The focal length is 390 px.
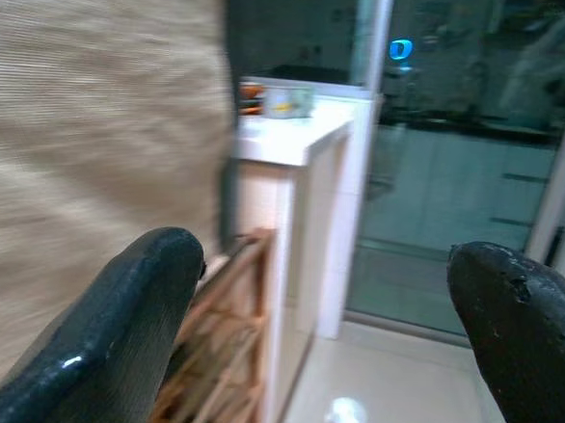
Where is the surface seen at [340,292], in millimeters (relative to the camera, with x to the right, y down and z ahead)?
(187, 259, 1246)

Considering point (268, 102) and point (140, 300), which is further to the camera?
point (268, 102)

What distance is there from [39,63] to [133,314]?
0.22m

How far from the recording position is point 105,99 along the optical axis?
0.900 ft

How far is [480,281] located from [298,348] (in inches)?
39.17

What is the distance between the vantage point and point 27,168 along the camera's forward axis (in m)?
0.23

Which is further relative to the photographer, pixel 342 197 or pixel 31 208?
pixel 342 197

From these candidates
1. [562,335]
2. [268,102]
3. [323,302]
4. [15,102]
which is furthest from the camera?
[323,302]

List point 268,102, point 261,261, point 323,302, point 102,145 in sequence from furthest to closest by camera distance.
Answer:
point 323,302 > point 268,102 > point 261,261 > point 102,145

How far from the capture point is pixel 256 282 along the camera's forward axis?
0.75 meters

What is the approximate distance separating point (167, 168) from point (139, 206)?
47mm

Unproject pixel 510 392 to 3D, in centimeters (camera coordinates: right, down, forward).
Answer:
(4.4, 3.5, 7.4)

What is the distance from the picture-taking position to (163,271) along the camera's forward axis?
0.256 ft

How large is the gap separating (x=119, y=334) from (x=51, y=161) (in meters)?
0.22

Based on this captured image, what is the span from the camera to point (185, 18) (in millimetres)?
350

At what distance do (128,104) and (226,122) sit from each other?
0.549 ft

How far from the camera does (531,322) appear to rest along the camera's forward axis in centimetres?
6.8

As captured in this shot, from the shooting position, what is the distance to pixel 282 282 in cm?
77.2

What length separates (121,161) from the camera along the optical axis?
0.981 ft

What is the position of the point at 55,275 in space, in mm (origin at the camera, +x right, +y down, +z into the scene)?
(-147, 41, 256)

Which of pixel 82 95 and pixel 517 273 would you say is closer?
pixel 517 273

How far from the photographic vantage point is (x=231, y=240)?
55.5 cm

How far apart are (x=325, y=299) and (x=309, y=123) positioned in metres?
0.59
